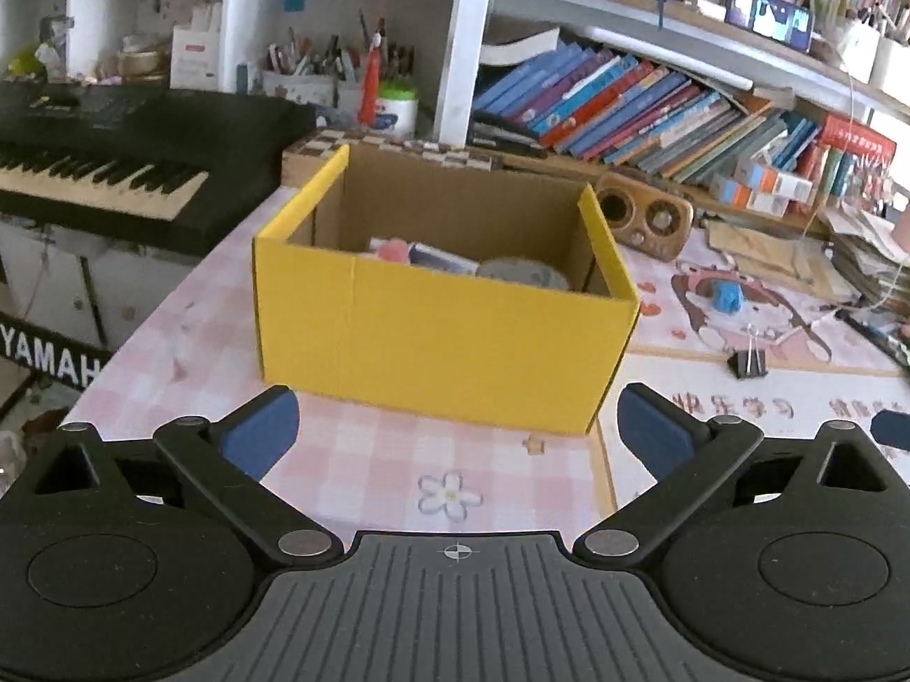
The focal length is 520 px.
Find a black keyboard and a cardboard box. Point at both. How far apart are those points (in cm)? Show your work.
Black keyboard: at (157, 167), depth ≈ 60.9 cm
Cardboard box: at (347, 325), depth ≈ 31.9 cm
Offset across the image ≈ 37.5 cm
Depth offset = 60.9 - 31.9 = 29.0 cm
Distance = sqrt(offset across the image^2 + depth offset^2) = sqrt(37.5^2 + 29.0^2) = 47.4 cm
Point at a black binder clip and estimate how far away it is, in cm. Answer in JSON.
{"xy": [747, 363], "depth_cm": 44.8}
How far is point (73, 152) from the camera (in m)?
0.613
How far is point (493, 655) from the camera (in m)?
0.042
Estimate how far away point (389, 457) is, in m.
0.317
